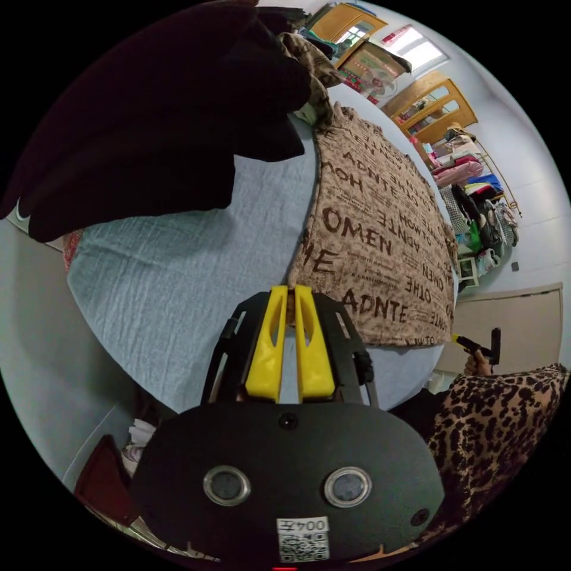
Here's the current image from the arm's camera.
Prompt: What depth would a depth sensor at the camera report for the spot at <410, 262>? Reply in plain English.
Response: The picture puts the spot at <410, 262> at a depth of 30 cm.

Prompt: Please report the distance between the lens and the spot at <176, 338>. Reply in plain English.
Response: The z-distance from the camera to the spot at <176, 338> is 14 cm.

Prompt: farther from camera: the spot at <348, 294> or the spot at <228, 277>? Reply in plain English.
Response: Looking at the spot at <348, 294> and the spot at <228, 277>, the one further back is the spot at <348, 294>.

Prompt: Report the depth value at the spot at <223, 198>. Reply in plain English.
Response: The spot at <223, 198> is at a depth of 14 cm.

Prompt: Can you tell me whether the spot at <331, 232> or the spot at <387, 220> is closer to the camera? Reply in plain English.
Response: Measured from the camera, the closer of the spot at <331, 232> and the spot at <387, 220> is the spot at <331, 232>.

Prompt: What is the Euclidean distance between the spot at <223, 198> and the spot at <410, 262>? Reply in plain English.
Response: The direct distance between the spot at <223, 198> and the spot at <410, 262> works out to 36 cm.

Prompt: Estimate how far the spot at <348, 294> lies from the spot at <331, 232> in the physical scene. Reply in plain English.
Response: A string stretched from the spot at <331, 232> to the spot at <348, 294> would measure 9 cm.

